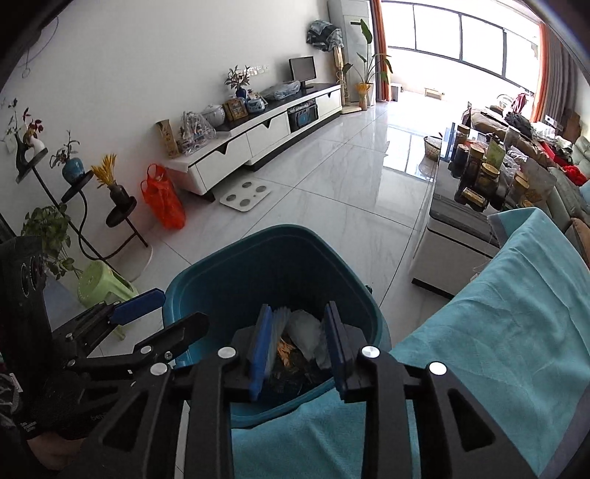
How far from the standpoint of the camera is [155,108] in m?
1.08

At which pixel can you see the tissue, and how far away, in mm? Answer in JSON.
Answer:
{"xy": [305, 332], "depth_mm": 324}

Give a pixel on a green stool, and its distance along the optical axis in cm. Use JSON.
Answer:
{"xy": [103, 283], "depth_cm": 76.6}

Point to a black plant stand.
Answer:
[85, 206]

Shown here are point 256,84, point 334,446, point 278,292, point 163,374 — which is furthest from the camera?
point 256,84

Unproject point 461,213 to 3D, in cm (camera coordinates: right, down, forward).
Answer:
(56.6, -14.7, 62.2)

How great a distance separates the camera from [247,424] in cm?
14.1

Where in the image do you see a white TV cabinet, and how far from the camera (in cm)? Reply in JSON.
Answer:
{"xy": [257, 140], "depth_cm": 156.2}

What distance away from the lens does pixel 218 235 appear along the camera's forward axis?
1.28 metres

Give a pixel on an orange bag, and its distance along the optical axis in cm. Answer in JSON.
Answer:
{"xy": [162, 202], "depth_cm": 118.1}

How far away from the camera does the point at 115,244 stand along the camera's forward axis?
1279 millimetres

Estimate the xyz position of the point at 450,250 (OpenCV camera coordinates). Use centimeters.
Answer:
(52.9, -1.8, 65.2)

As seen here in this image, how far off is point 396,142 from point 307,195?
1.21m

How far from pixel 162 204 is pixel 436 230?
1417 mm

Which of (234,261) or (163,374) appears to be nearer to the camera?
(163,374)

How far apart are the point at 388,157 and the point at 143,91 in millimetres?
1937

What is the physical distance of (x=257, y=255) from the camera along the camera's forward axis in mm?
285

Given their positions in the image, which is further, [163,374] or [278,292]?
[278,292]

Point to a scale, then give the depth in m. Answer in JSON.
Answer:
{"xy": [245, 197], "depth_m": 1.471}

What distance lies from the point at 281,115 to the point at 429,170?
1.28m

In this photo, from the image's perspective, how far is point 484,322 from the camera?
4.68 inches

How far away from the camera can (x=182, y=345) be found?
108mm

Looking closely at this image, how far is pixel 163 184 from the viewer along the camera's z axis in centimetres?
118.5
